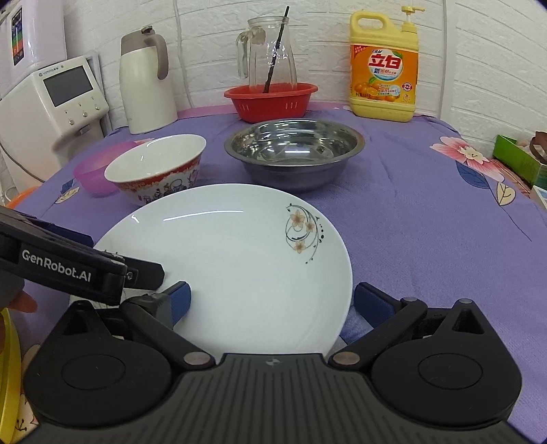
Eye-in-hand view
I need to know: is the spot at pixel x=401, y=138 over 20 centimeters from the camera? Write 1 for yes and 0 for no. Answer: 1
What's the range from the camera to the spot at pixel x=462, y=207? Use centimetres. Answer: ~21.2 centimeters
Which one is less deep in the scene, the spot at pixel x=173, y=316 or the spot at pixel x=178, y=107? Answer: The spot at pixel x=173, y=316
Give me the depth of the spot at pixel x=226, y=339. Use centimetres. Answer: ~12.1 centimeters
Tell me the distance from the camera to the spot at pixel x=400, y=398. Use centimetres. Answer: ~3.9 centimeters
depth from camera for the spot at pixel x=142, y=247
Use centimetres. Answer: ~18.0 centimeters
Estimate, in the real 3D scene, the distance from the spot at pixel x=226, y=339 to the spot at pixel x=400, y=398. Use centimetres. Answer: ~10.0 centimeters
